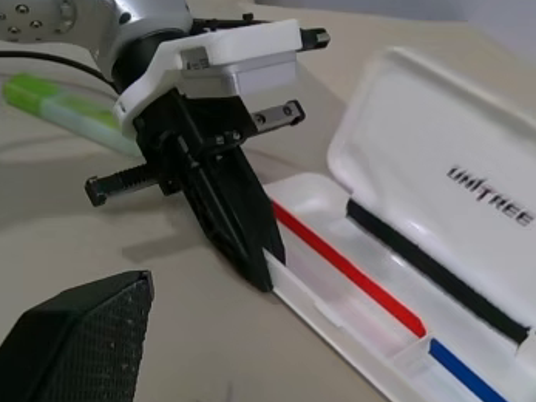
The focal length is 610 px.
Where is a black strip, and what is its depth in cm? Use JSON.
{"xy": [434, 277], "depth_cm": 33.2}
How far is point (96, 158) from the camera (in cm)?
36.2
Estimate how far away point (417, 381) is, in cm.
27.5
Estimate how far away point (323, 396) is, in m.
0.267
